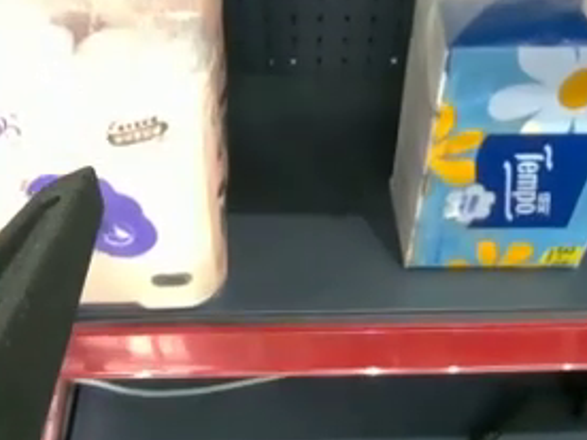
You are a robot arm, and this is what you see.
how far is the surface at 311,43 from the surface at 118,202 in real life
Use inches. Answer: roughly 11.6 in
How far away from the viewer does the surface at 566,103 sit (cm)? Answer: roughly 39.6 cm
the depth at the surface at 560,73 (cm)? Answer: roughly 38.2 cm
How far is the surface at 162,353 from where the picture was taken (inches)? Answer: roughly 19.2 in
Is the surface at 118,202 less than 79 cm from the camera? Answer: yep
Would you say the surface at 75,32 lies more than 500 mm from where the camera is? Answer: nope
